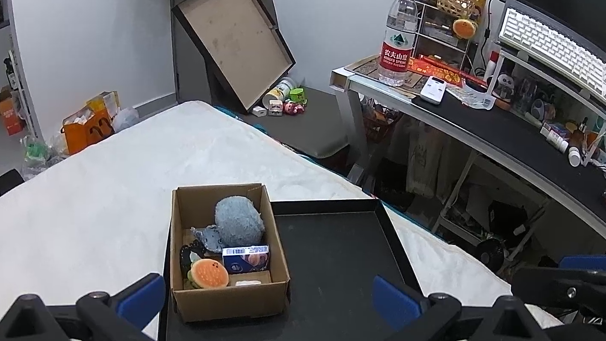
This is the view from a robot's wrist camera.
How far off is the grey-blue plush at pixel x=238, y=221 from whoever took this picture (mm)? 489 millimeters
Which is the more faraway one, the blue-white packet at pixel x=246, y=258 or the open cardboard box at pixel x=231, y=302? the blue-white packet
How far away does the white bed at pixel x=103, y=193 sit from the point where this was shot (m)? 0.650 meters
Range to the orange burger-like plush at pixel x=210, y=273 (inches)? 18.0 inches
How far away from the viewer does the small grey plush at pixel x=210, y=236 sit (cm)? 52.7 centimeters
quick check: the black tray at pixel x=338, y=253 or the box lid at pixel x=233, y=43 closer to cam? the black tray
